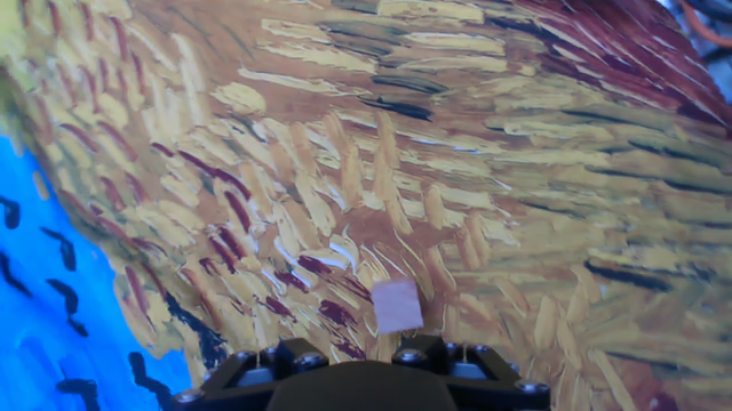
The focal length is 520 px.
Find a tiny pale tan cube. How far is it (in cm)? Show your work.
Pixel: (396, 305)
Edges: (393, 279), (402, 331)
Apparent size = √((402 − 393)² + (331 − 279)²) = 53 px
Physical size ≈ 3.4 cm
Distance from the camera = focal length × physical size ÷ apparent size = 520 × 3.4 ÷ 53 = 33.4 cm
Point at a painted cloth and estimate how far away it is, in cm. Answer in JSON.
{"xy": [480, 171], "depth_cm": 36.6}
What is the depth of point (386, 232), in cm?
36.9
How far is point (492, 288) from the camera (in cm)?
36.7
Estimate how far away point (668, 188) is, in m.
0.363
